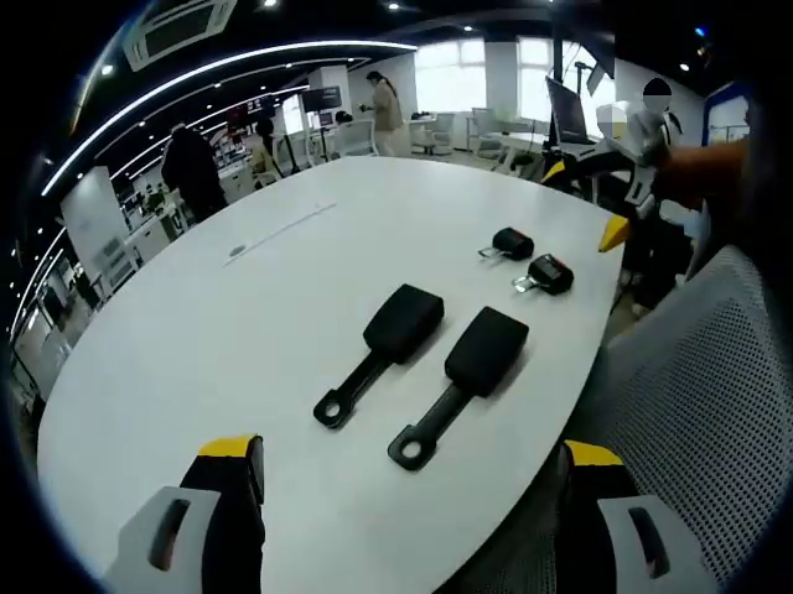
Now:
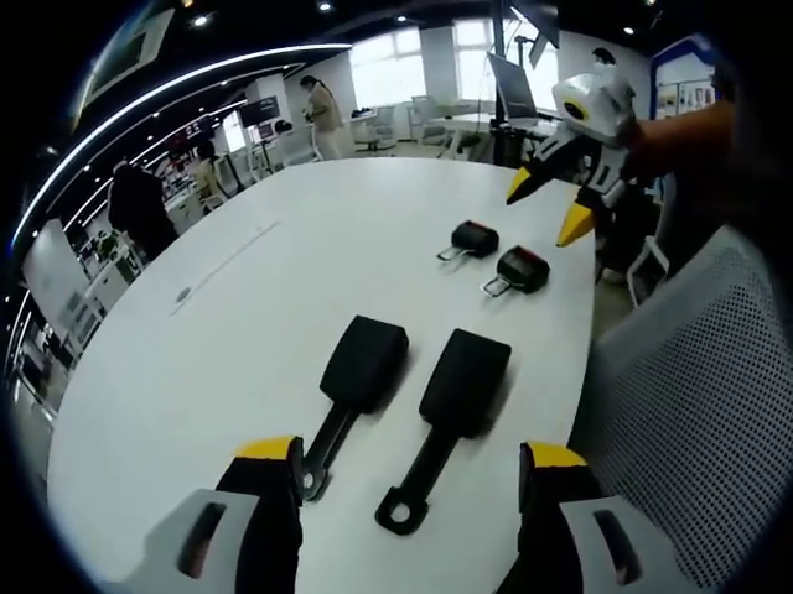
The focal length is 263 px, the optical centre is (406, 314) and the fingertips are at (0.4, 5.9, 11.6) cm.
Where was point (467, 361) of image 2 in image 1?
[492, 331]
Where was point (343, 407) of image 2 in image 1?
[378, 356]
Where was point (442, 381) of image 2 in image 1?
[469, 343]
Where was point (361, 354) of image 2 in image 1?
[403, 314]
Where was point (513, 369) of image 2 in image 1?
[530, 348]
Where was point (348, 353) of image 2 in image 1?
[392, 311]
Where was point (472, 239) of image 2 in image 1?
[511, 243]
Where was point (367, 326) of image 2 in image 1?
[411, 293]
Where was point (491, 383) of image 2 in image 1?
[509, 350]
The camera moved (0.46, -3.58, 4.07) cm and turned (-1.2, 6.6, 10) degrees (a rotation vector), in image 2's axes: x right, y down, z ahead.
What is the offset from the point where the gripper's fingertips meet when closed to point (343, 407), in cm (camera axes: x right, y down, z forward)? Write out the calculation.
Match in image 1: (378, 356)
Lens distortion: too large to triangulate
Estimated depth ≈ 19.1 cm
Right of the camera ≈ -4.9 cm
Down from the camera ≈ 7.2 cm
Offset = (right, down, depth) − fingertips = (-4.9, 7.2, 19.1) − (0.4, 5.9, 11.6) = (-5.3, 1.3, 7.5) cm
Is that point where the fingertips would close? no
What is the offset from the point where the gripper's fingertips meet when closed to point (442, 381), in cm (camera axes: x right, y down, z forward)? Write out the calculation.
Match in image 1: (469, 343)
Lens distortion: small
Corrected for the turn = (469, 343) rotated by (1.2, -6.6, -10) degrees = (441, 328)
Disparity in y = 328 − 381 = -53 px
Pixels from centre = 328 − 314 = 14 px
Depth = (focal length × move down − pixels from centre × move ahead) / disparity = (263 × (-3.58) − 14 × 4.07) / (-53) = (-941.54 − 56.98) / (-53) = -998.52 / (-53) = 18.8 cm
Right of the camera = (x − centre x) × depth / focal length = (442 − 406) × 18.8 / 263 = 2.6 cm
Down from the camera = (y − centre y) × depth / focal length = (381 − 314) × 18.8 / 263 = 4.8 cm
Offset = (right, down, depth) − fingertips = (2.6, 4.8, 18.8) − (0.4, 5.9, 11.6) = (2.2, -1.1, 7.2) cm
Is that point where the fingertips would close? no
